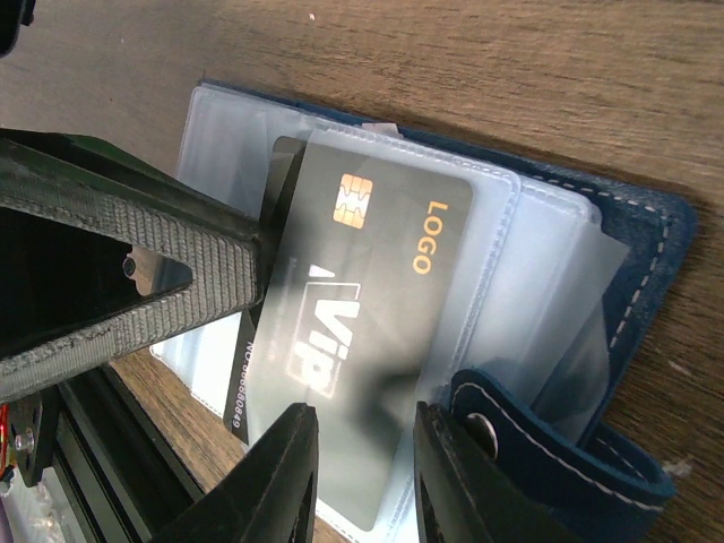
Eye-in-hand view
Distance of the spot at pixel x=615, y=184 from the lens? Round it. Tell me briefly.
I'd say 8 centimeters.
What depth would a depth sensor at the camera report for the spot at pixel x=447, y=353? Round it. Tell me briefly.
I'd say 9 centimeters.
The spot at pixel x=640, y=186 is how far from the spot at pixel x=111, y=114? Round it. Tell me briefly.
approx 24 centimeters
Measure how far the spot at pixel x=447, y=353 and the spot at pixel x=546, y=393 are from each other. Round it. Tell me briefly.
Estimated: 2 centimeters.
Tell me: the spot at pixel x=546, y=393 or the spot at pixel x=111, y=114, which is nearer the camera? Tell me briefly.
I'd say the spot at pixel x=546, y=393.
Looking at this photo, what's the depth of the spot at pixel x=482, y=321? Round it. Tell me briefly.
It's roughly 8 centimeters from the lens.
I'm wondering how far the spot at pixel x=482, y=321 is from the spot at pixel x=615, y=184. Round it. Tell me briefly.
Around 3 centimeters, point to point.
